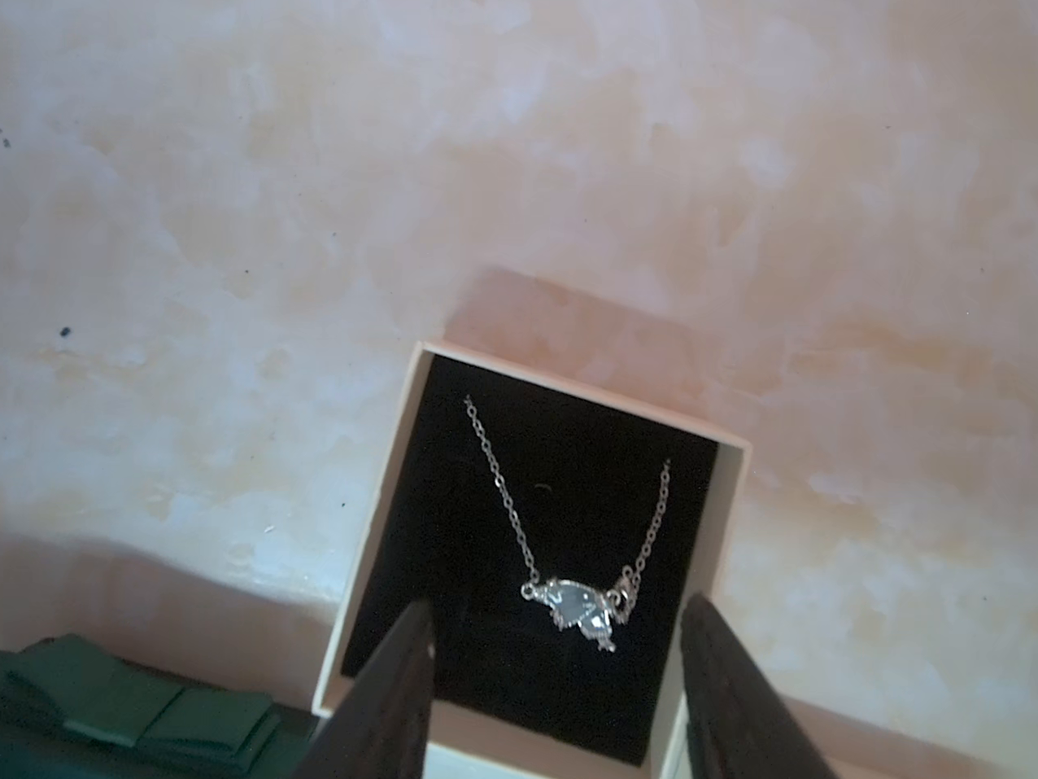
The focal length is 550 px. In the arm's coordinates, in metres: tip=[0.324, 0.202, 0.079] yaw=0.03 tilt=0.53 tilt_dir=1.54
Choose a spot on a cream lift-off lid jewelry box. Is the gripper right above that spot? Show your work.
Cream lift-off lid jewelry box: at (644, 434)
Where the gripper would land: (547, 528)
Offset right in the image: about 0.028 m
Offset up in the image: about 0.026 m
Image right, in the arm's axes = (cos(yaw), sin(yaw)) = (cos(0.03), sin(0.03)) = (1.000, 0.030)
Image up, in the arm's axes = (-sin(yaw), cos(yaw)) = (-0.030, 1.000)
Move = offset right * image right + offset up * image up = 0.028 * (1.000, 0.030) + 0.026 * (-0.030, 1.000) = (0.027, 0.027) m
Target = tip + move = (0.324, 0.202) + (0.027, 0.027) = (0.351, 0.229) m
Distance to move = sqrt(0.027^2 + 0.027^2) = 0.038 m
Lined up (within 0.02 m)? 0.038 >= 0.02, so no
